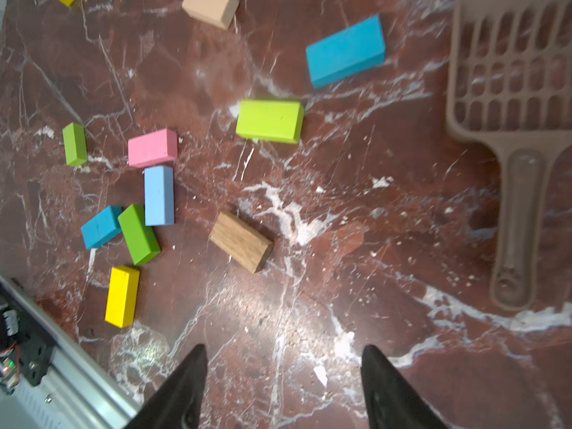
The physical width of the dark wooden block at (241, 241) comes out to 33mm.
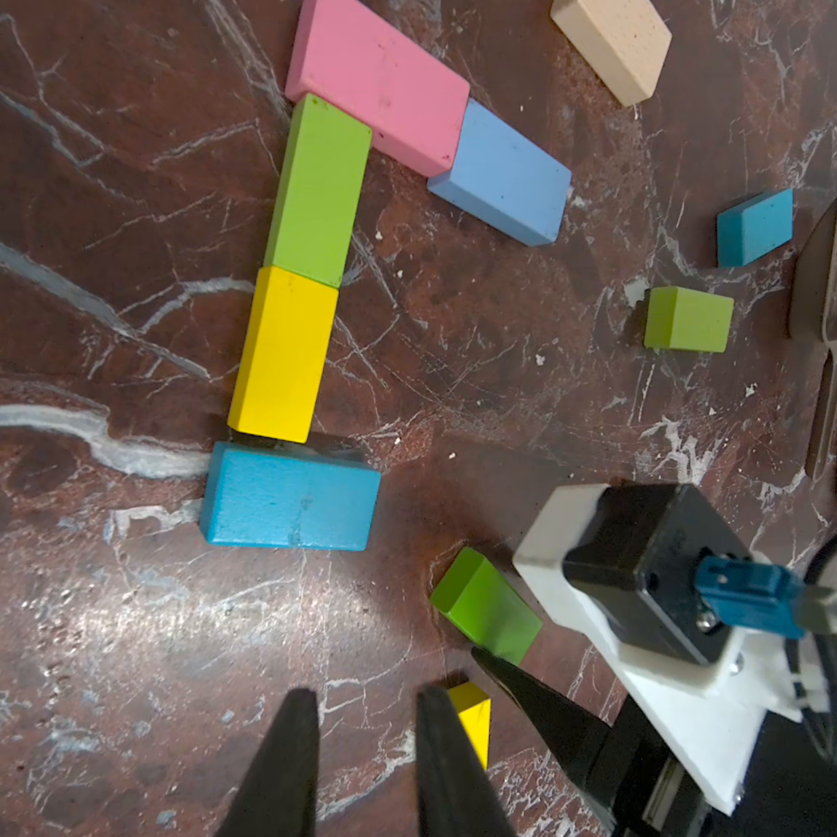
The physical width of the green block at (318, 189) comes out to 27mm.
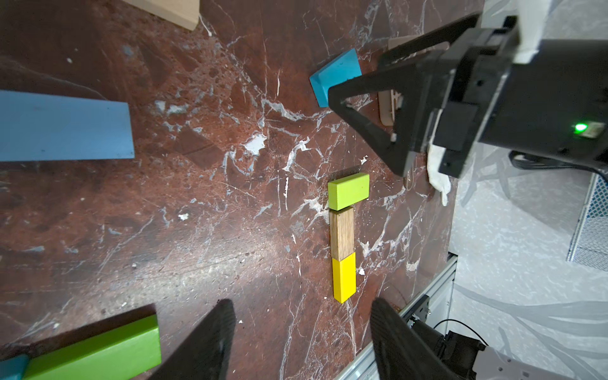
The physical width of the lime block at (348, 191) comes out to 35mm.
